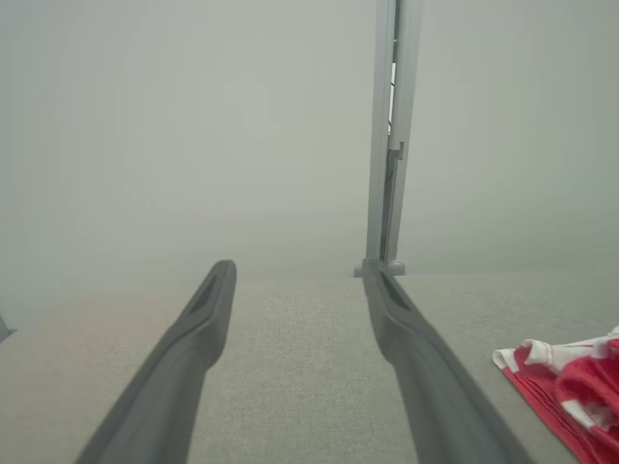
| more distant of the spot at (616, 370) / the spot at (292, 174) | spot at (292, 174) |
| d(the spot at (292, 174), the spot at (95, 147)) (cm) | 39 |
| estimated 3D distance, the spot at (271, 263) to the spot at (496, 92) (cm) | 56 |
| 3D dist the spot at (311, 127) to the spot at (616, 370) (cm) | 54 |
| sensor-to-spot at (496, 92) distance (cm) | 60 |
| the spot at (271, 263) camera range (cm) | 72 |
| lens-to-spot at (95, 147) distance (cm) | 62 |
